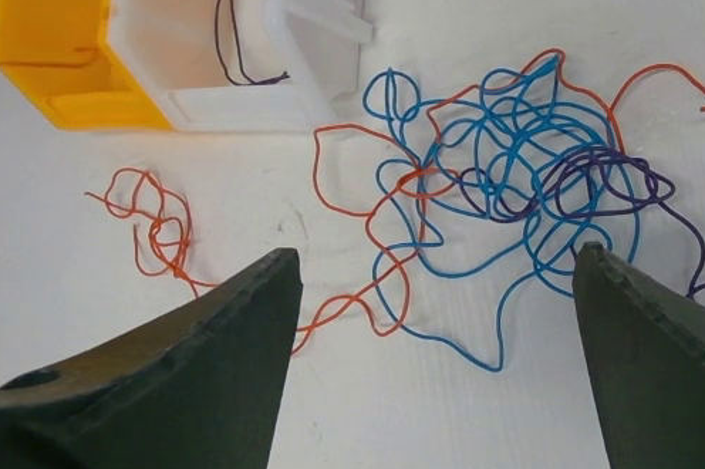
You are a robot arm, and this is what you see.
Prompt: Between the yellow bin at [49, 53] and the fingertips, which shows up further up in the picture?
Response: The yellow bin at [49, 53] is further up in the picture.

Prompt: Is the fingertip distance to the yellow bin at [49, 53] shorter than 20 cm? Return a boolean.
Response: false

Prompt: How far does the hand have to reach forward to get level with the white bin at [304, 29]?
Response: The white bin at [304, 29] is 0.159 m ahead.

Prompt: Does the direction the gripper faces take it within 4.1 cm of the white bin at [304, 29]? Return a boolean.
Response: false

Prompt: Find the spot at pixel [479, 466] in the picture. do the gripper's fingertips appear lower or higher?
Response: The gripper's fingertips are higher in the picture.

